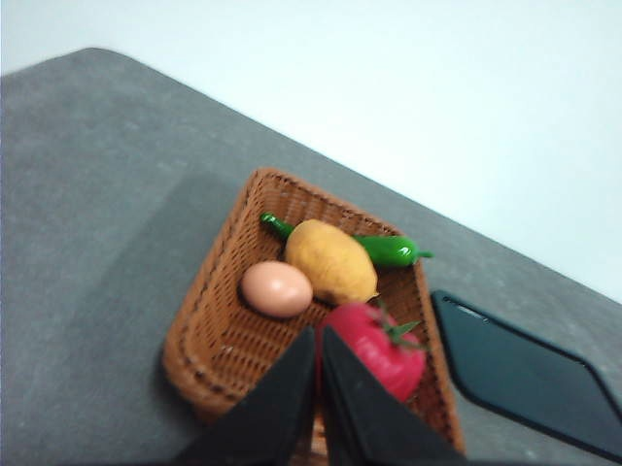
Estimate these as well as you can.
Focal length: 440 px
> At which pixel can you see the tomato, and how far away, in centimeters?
(384, 358), 28.5 cm
